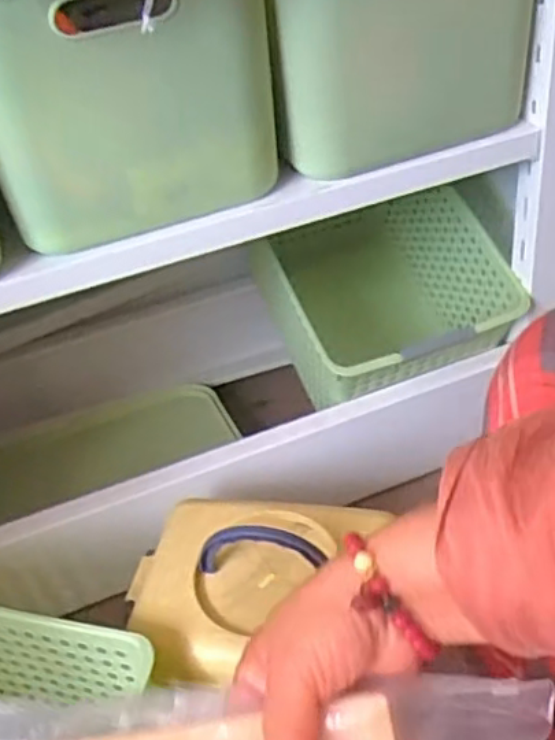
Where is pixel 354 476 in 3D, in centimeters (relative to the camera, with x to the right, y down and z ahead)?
(8.0, 11.1, 82.3)

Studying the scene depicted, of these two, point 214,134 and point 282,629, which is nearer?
point 282,629

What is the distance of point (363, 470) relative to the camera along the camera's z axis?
826mm

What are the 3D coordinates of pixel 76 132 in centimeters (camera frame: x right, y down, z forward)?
(-13.4, -15.8, 52.6)

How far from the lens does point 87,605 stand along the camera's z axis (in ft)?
2.590

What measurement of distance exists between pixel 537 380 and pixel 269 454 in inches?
15.94

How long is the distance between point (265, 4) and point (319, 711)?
0.418m

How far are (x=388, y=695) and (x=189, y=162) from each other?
0.392 meters

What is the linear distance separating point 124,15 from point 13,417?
0.620m

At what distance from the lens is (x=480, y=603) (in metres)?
0.328

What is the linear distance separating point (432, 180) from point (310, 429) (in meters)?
0.269

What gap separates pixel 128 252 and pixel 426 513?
33.6cm

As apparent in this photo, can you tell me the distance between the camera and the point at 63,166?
1.765 ft

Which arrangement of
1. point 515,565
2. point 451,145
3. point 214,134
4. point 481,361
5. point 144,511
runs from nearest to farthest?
1. point 515,565
2. point 214,134
3. point 451,145
4. point 144,511
5. point 481,361

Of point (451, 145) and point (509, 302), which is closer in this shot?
point (451, 145)

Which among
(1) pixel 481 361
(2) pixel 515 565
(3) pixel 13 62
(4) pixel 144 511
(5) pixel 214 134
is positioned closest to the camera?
(2) pixel 515 565

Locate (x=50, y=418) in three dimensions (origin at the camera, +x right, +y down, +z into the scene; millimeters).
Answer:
(-291, 62, 1018)

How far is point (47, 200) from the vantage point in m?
0.554

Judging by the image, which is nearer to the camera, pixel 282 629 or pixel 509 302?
pixel 282 629

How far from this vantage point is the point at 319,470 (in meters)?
0.800

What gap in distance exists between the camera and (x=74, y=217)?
566 mm

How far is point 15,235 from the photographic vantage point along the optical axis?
1.889 ft

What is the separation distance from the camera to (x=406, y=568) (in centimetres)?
34.0
